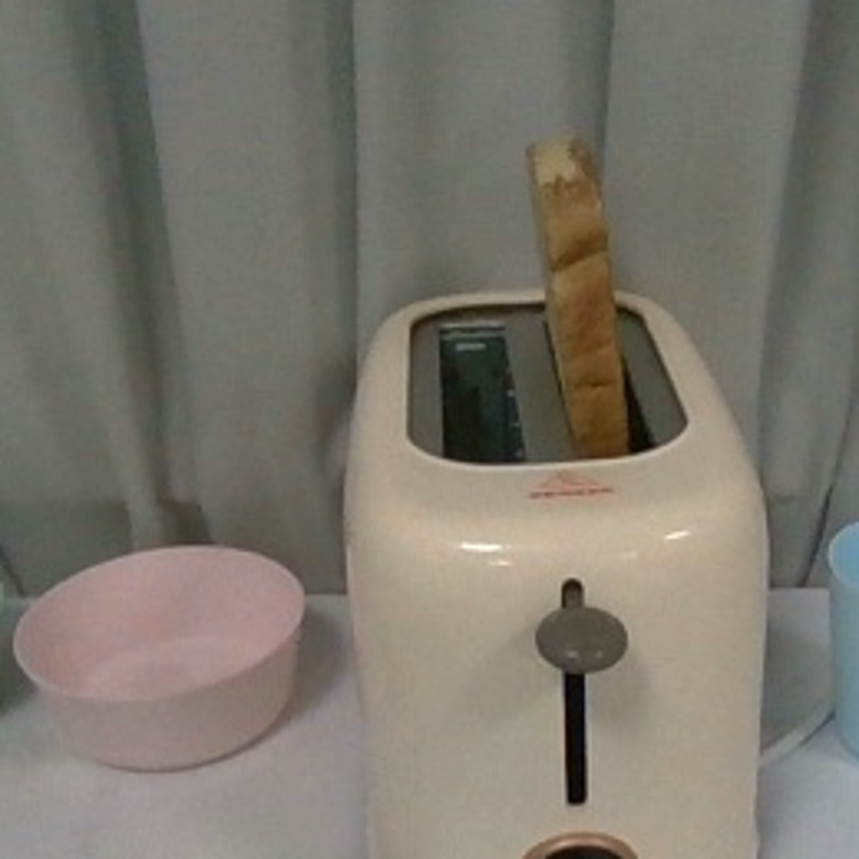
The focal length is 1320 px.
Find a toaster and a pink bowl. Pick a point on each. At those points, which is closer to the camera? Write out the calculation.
Toaster: at (560, 612), depth ≈ 35.8 cm
Pink bowl: at (163, 655), depth ≈ 58.9 cm
Compare the depths: 35.8 < 58.9
Answer: toaster
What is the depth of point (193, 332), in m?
0.540
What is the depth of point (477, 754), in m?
0.390
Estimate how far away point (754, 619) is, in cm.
39.7
